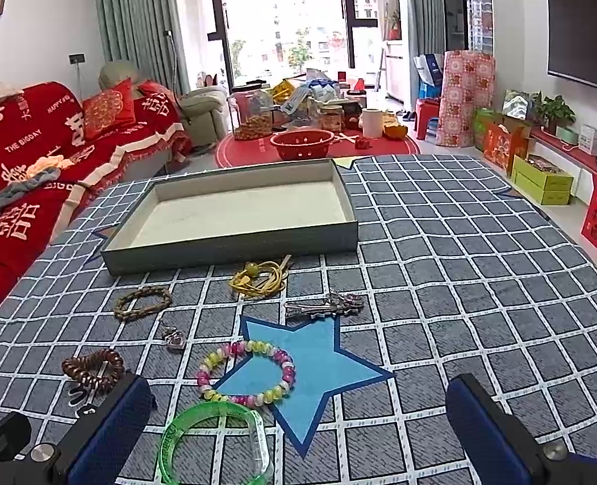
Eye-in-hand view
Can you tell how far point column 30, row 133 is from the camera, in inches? 58.2 in
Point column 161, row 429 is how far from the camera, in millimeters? 202 mm
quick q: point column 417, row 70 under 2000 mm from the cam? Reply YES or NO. NO
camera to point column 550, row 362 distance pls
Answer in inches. 8.3 in
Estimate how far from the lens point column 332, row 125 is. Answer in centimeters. 125.6 cm
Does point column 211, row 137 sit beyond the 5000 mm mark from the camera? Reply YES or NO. NO
